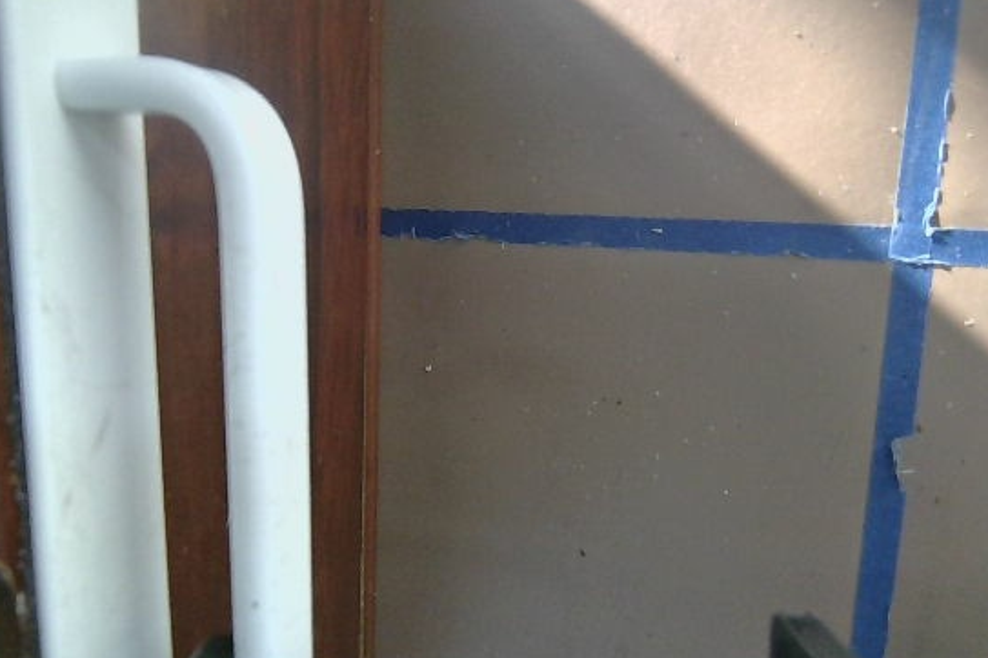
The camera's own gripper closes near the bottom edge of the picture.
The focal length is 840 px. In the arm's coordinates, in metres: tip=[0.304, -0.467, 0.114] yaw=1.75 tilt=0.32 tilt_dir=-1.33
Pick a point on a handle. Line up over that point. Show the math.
Handle: at (79, 88)
Going straight down, the gripper lands at: (596, 473)
Error right in the picture ≈ -0.052 m
Error up in the picture ≈ 0.099 m
Picture right, in the arm's axes = (cos(yaw), sin(yaw)) = (cos(1.75), sin(1.75)) = (-0.178, 0.984)
Picture up, in the arm's axes = (-sin(yaw), cos(yaw)) = (-0.984, -0.178)
Move = error right * picture right + error up * picture up = -0.052 * (-0.178, 0.984) + 0.099 * (-0.984, -0.178) = (-0.088, -0.069) m
New position = tip + move = (0.304, -0.467) + (-0.088, -0.069) = (0.216, -0.536) m
Distance to move = sqrt((-0.088)^2 + (-0.069)^2) = 0.112 m
Lined up before moving (within 0.02 m)? 0.112 >= 0.02, so no
